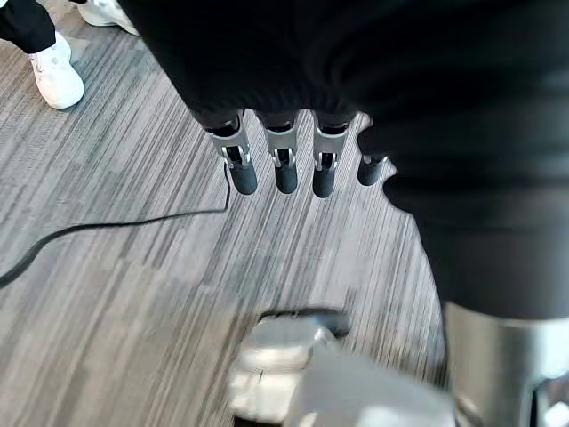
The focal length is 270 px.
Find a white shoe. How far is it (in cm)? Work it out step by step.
Location: (58, 76)
Edge pixels: (35, 79), (71, 66)
Size in the image = sqrt((71 - 35)**2 + (79 - 66)**2) = 38 px
Real size ~ 9.6 cm
Distance = focal length * real size / size in the image = 270 * 9.6 / 38 = 68.2 cm
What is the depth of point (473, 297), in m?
0.07
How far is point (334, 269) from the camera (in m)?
0.65
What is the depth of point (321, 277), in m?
0.64
